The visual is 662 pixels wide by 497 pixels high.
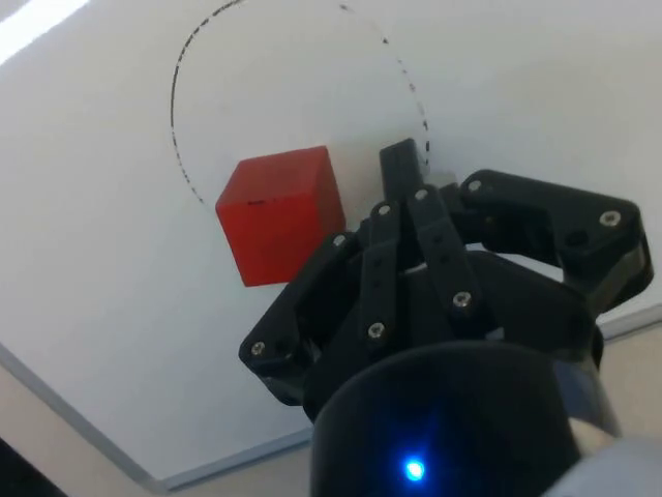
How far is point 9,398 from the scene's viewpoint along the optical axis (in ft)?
1.576

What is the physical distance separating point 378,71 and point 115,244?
18.8 centimetres

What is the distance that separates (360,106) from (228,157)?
0.076m

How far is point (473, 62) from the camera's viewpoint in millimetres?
289

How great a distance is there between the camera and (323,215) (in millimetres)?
294

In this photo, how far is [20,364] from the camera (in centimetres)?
45.0

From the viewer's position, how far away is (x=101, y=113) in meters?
0.325

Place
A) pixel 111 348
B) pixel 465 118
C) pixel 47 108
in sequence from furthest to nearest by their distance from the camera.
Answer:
1. pixel 111 348
2. pixel 47 108
3. pixel 465 118

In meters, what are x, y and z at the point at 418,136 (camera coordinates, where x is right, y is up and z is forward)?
(0.042, 0.061, 0.313)

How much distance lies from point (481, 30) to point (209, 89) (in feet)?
0.431

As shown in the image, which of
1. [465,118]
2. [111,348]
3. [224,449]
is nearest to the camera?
[465,118]

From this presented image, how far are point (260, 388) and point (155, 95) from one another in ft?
0.703

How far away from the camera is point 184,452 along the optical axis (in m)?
0.492

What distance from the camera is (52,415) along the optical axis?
48.8cm

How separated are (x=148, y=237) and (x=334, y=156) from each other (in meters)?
0.125

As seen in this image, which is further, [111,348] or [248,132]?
[111,348]

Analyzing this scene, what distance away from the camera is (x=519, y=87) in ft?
0.964

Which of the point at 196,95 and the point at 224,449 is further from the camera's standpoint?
the point at 224,449

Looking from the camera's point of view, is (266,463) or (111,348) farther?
(266,463)

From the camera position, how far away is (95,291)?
401mm

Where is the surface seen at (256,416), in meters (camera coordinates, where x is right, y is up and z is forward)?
(-0.056, -0.114, 0.457)

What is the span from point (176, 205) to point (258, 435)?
0.659 ft

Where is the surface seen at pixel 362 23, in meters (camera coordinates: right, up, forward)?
(0.013, 0.106, 0.285)
